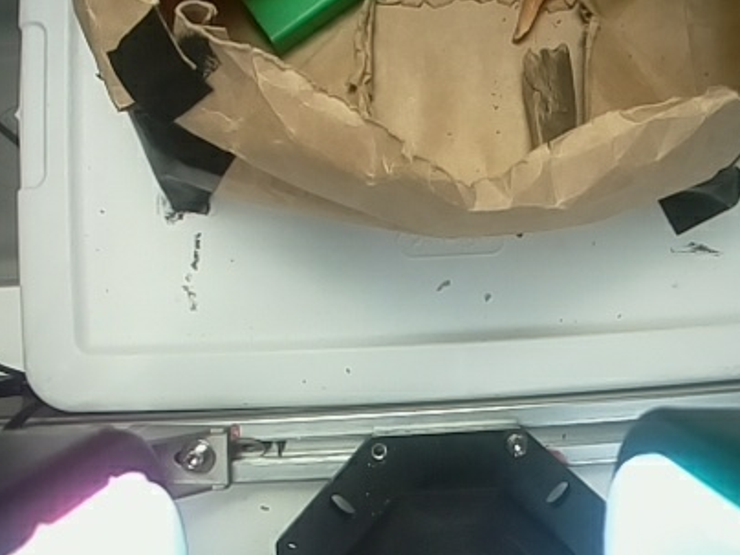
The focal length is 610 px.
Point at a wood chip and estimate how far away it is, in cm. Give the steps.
Position in the image: (552, 96)
Opposite edges: (522, 99), (573, 92)
Size in pixels = √((573 − 522)² + (99 − 92)²) = 51 px
Real size ≈ 2.3 cm
Distance = focal length × real size ÷ size in pixels = 610 × 2.3 ÷ 51 = 27.5 cm
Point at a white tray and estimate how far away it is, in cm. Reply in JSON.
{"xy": [458, 319], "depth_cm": 28.2}
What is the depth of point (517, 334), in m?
0.28
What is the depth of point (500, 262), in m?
0.28
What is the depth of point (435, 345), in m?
0.28
